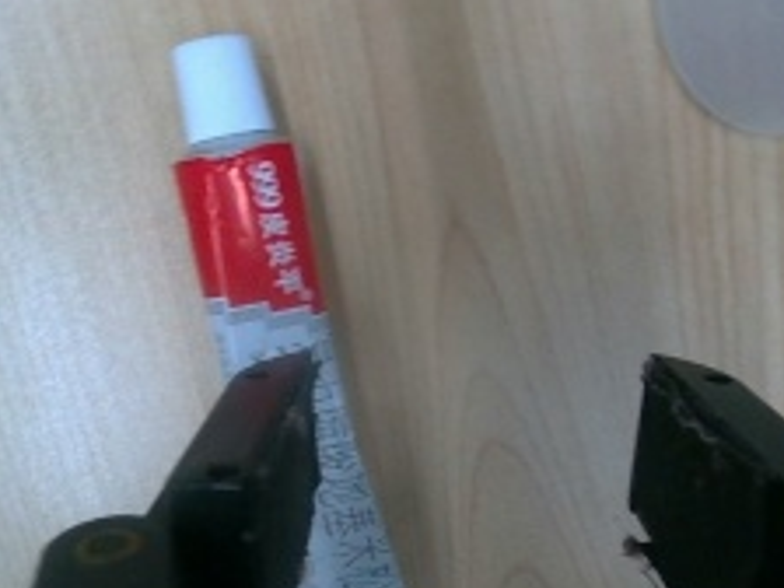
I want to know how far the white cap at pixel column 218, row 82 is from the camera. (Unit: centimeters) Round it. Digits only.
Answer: 12
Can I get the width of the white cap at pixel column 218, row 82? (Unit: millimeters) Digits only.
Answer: 14
